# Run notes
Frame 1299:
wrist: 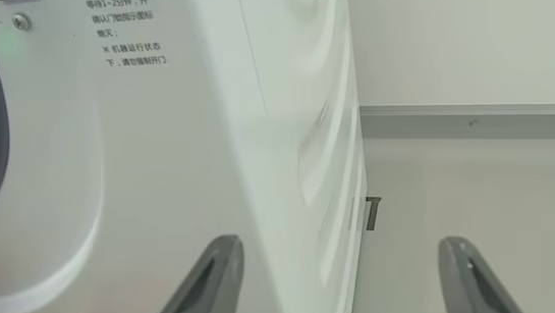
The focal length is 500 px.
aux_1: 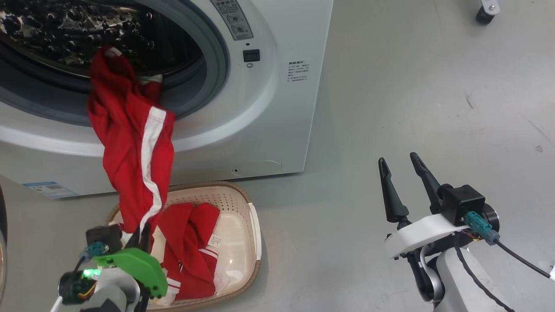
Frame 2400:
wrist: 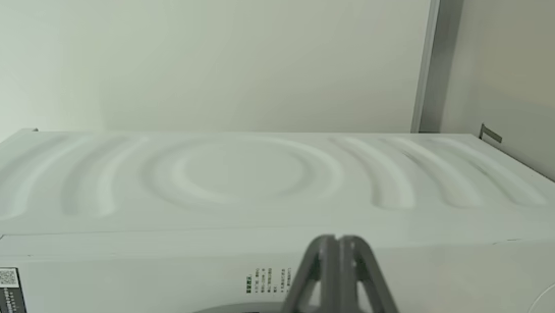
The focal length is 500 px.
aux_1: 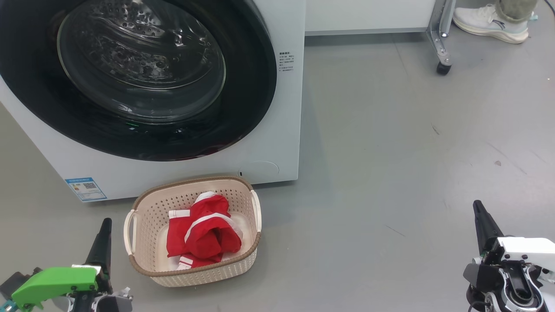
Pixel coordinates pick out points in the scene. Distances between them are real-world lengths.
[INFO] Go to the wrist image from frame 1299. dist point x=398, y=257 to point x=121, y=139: 502 mm
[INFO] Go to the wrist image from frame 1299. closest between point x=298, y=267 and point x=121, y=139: Point x=121, y=139
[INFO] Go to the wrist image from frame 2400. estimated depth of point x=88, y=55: 758 mm
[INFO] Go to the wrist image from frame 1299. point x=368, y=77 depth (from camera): 841 mm
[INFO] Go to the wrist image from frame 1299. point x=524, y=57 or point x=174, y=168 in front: Point x=174, y=168
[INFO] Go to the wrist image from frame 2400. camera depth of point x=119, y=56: 759 mm
